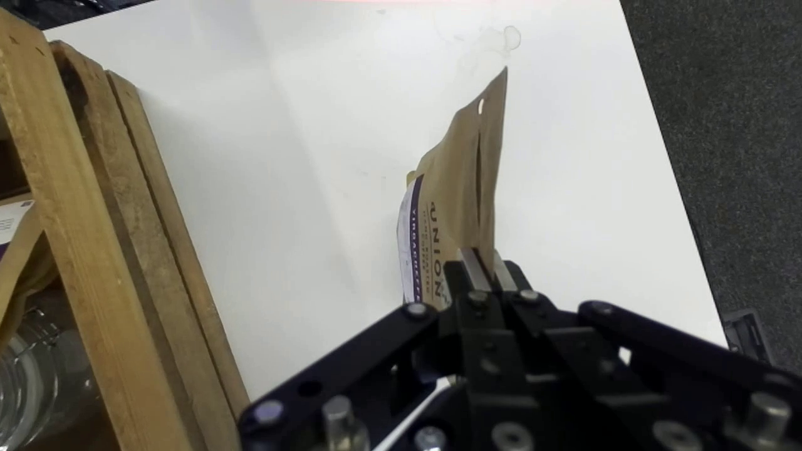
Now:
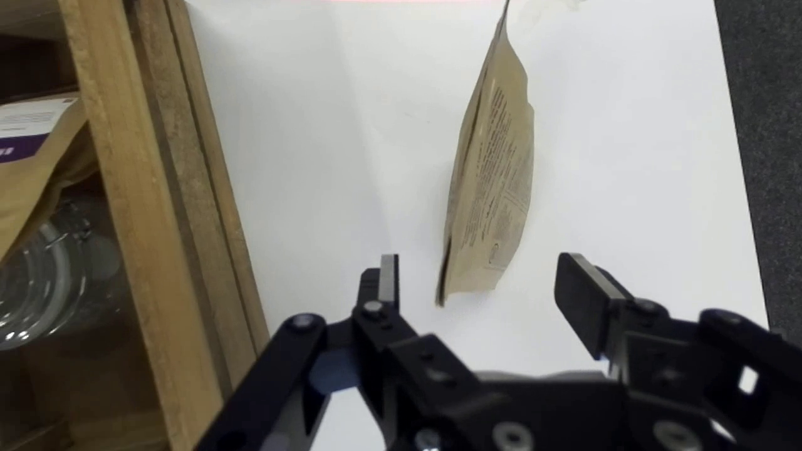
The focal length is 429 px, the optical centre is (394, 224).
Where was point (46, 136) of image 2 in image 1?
[7, 247]
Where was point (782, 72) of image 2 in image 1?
[717, 68]
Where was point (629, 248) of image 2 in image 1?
[587, 275]
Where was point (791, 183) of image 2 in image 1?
[740, 170]
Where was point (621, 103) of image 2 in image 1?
[562, 139]
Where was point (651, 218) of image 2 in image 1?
[604, 244]
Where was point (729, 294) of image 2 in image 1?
[684, 306]
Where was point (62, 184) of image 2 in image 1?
[26, 293]
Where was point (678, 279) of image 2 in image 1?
[636, 298]
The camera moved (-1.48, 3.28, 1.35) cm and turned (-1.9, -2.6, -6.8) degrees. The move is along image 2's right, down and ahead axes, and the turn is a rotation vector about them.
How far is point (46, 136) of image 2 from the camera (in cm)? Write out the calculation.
In image 1: (7, 247)
Lens distortion: small
With the camera's turn undone = (7, 247) rotated by (1.9, 2.6, 6.8) degrees = (42, 189)
Shift in y = 189 − 136 = 53 px
Pixels from centre = 189 − 224 = -35 px
Depth = (focal length × move down − pixels from centre × move ahead) / shift = (429 × 3.28 − (-35) × 1.35) / 53 = (1407.12 − (-47.25)) / 53 = 1454.37 / 53 = 27.4 cm
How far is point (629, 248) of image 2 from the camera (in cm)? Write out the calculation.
In image 1: (587, 275)
Lens distortion: small
With the camera's turn undone = (587, 275) rotated by (1.9, 2.6, 6.8) degrees = (603, 286)
Shift in y = 286 − 248 = 38 px
Pixels from centre = 286 − 224 = 62 px
Depth = (focal length × move down − pixels from centre × move ahead) / shift = (429 × 3.28 − 62 × 1.35) / 38 = (1407.12 − 83.7) / 38 = 1323.42 / 38 = 34.8 cm
